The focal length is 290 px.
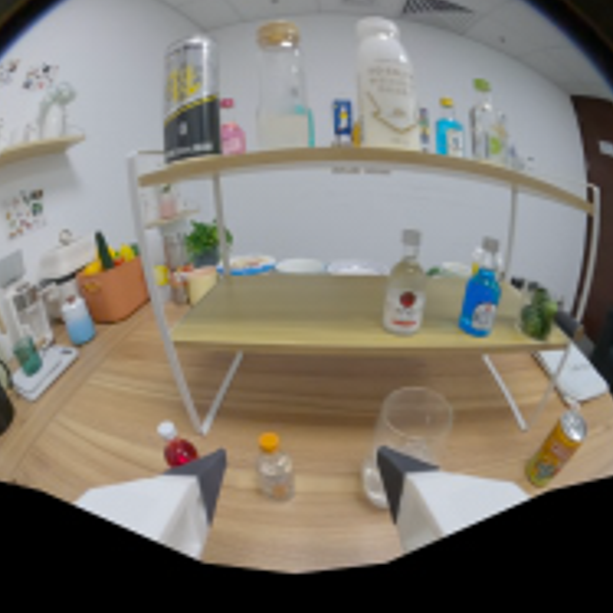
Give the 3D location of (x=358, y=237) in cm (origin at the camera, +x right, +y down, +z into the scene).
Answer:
(37.8, -49.6, 199.7)

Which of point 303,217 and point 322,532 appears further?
point 303,217

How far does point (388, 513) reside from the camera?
0.24 meters

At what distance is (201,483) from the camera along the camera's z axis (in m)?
0.09

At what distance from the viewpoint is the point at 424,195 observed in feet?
5.94

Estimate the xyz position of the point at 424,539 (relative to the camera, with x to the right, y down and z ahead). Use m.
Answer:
(0.036, 0.069, 0.058)

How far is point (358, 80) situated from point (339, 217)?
1.83 m

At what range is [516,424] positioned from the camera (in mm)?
315

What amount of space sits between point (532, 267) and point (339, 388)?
2475 mm

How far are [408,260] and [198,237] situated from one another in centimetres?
135.5

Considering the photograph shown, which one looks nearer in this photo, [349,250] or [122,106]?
[122,106]

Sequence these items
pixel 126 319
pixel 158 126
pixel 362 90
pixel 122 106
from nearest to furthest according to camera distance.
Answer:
pixel 362 90, pixel 126 319, pixel 122 106, pixel 158 126

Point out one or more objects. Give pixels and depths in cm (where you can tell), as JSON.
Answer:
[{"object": "yellow can", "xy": [555, 447]}, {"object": "plant", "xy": [204, 240], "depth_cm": 139.0}, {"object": "dark can", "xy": [191, 99], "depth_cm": 18.4}, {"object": "empty clear glass", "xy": [414, 424]}, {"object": "small red-capped bottle", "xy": [175, 447], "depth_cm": 24.4}, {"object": "white-framed two-tier shelf", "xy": [339, 316], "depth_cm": 31.0}]

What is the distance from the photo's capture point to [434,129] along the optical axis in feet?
5.20

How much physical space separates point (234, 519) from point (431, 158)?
381 millimetres

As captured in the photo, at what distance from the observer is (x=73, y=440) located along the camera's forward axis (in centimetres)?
29.4

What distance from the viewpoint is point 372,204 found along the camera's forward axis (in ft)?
6.19

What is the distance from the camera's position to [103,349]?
1.773 ft
